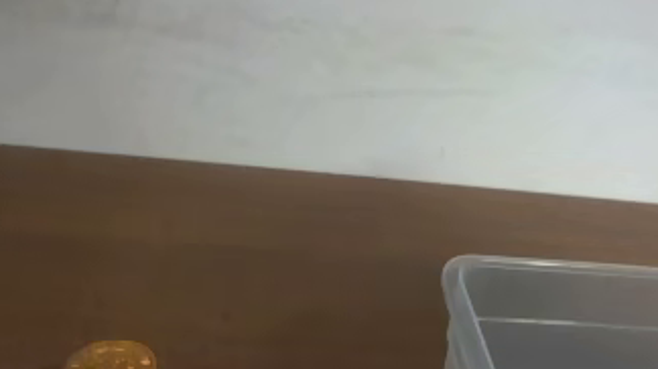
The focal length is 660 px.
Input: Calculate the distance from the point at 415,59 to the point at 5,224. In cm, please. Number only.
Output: 35.7
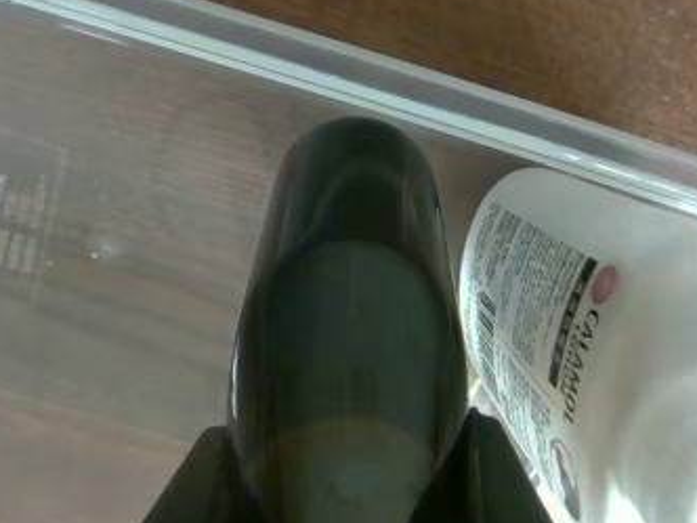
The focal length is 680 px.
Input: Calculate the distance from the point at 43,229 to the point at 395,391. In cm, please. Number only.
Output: 14.7
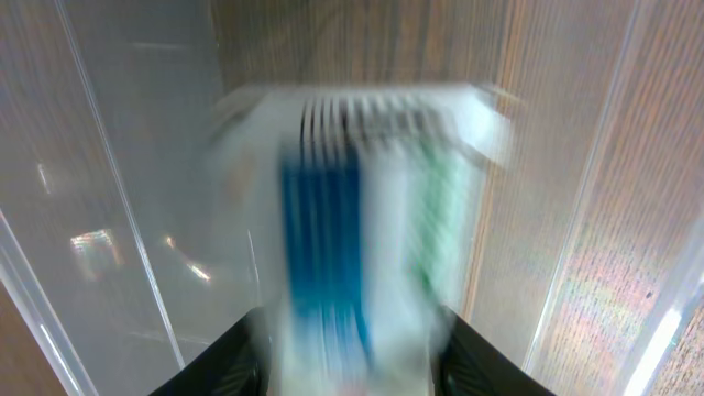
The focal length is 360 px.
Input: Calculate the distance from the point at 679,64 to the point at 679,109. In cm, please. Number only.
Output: 1.7
